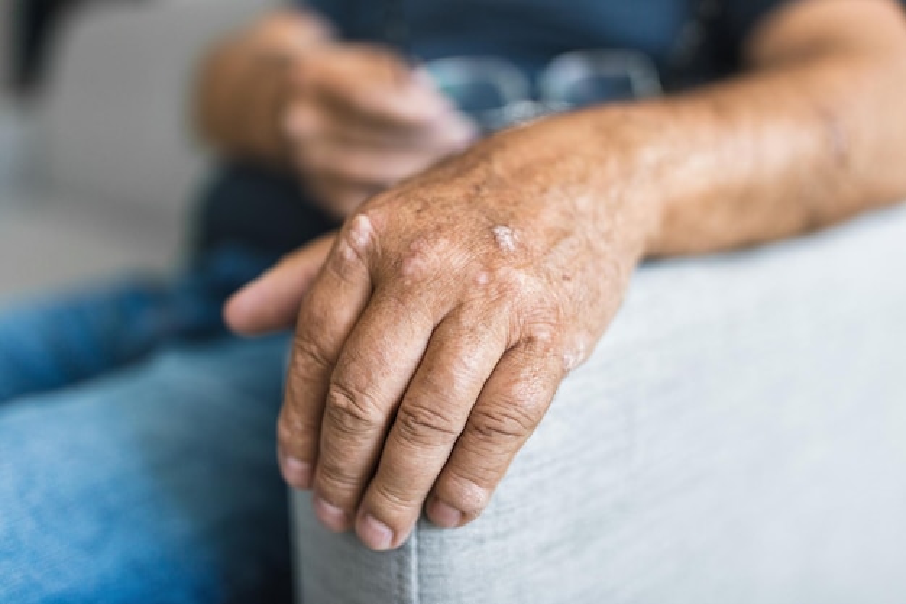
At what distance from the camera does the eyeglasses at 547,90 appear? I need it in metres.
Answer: 0.743 m.
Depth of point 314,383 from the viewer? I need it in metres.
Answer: 0.429 m.
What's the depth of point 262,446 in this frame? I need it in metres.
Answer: 0.558 m.
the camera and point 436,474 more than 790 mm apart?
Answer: No.
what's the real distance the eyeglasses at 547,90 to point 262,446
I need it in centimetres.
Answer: 30.8 cm.
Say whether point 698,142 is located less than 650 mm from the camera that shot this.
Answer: Yes.
